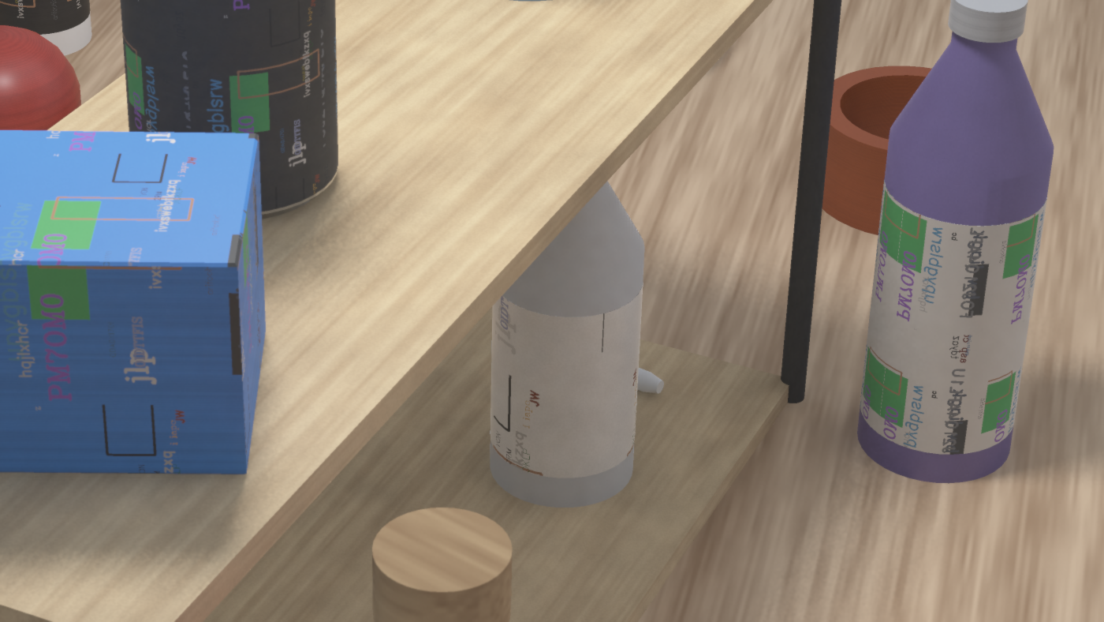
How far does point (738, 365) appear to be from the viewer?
3.792ft

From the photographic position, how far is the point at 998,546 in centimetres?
106.0

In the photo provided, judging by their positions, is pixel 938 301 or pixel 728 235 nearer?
pixel 938 301

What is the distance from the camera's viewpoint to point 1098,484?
110.0 cm

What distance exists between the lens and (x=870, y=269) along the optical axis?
4.099 feet

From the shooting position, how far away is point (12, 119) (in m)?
1.255

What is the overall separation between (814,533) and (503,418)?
0.138 meters

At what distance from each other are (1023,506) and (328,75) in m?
0.422

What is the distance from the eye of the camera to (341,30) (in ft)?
3.036

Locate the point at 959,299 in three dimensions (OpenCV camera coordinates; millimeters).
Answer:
(166, -5, 1050)

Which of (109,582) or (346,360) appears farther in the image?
(346,360)

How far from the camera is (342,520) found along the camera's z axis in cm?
104.8

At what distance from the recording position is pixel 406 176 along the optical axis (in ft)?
2.736

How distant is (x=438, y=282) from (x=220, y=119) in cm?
8.3

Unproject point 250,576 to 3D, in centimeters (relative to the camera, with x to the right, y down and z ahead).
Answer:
(-11.9, 10.5, 101.5)

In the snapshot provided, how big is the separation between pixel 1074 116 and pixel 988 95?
394 millimetres

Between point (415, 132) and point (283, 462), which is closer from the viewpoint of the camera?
point (283, 462)
